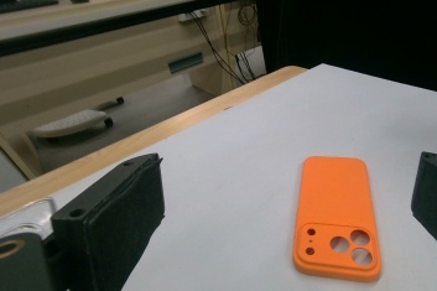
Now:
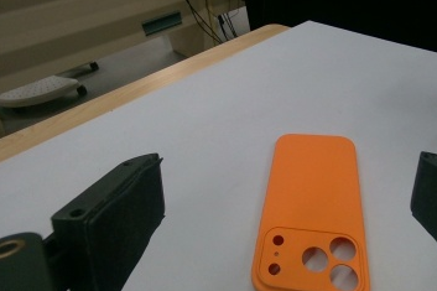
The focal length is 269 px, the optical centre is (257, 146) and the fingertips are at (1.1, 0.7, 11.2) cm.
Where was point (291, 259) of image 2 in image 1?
[322, 244]
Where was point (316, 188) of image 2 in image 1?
[337, 196]
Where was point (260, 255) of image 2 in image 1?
[299, 242]
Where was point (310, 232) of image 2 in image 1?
[334, 226]
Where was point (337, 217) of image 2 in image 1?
[354, 216]
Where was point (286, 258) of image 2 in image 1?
[318, 243]
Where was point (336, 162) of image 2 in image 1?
[352, 177]
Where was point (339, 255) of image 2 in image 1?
[358, 242]
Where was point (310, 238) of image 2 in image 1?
[335, 230]
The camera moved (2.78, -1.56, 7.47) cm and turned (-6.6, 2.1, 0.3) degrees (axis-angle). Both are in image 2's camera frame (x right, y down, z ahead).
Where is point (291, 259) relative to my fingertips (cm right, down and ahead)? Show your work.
Match in image 1: (322, 244)
Lens distortion: small
With the camera's turn undone = (322, 244) rotated by (6.6, -2.1, -0.3) degrees = (310, 209)
Shift in y = 209 - 259 = -50 px
Pixels from centre = 209 - 146 = 63 px
Depth = (focal length * move down - pixels from centre * move ahead) / shift = (269 * (-1.56) - 63 * 7.47) / (-50) = (-419.64 - 470.61) / (-50) = -890.25 / (-50) = 17.8 cm
Right of the camera = (x - centre x) * depth / focal length = (291 - 257) * 17.8 / 269 = 2.2 cm
Down from the camera = (y - centre y) * depth / focal length = (259 - 146) * 17.8 / 269 = 7.5 cm
Offset = (right, down, depth) - fingertips = (2.2, 7.5, 17.8) - (1.1, 0.7, 11.2) = (1.1, 6.8, 6.6) cm
Between the fingers? no
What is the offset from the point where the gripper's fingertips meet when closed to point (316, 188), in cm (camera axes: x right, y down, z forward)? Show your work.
Match in image 1: (337, 196)
Lens distortion: small
With the camera's turn undone = (337, 196) rotated by (6.6, -2.1, -0.3) degrees = (325, 164)
Shift in y = 164 - 188 = -24 px
Pixels from centre = 164 - 146 = 18 px
Depth = (focal length * move down - pixels from centre * move ahead) / shift = (269 * (-1.56) - 18 * 7.47) / (-24) = (-419.64 - 134.46) / (-24) = -554.1 / (-24) = 23.1 cm
Right of the camera = (x - centre x) * depth / focal length = (316 - 257) * 23.1 / 269 = 5.1 cm
Down from the camera = (y - centre y) * depth / focal length = (188 - 146) * 23.1 / 269 = 3.6 cm
Offset = (right, down, depth) - fingertips = (5.1, 3.6, 23.1) - (1.1, 0.7, 11.2) = (4.0, 2.9, 11.9) cm
Between the fingers? no
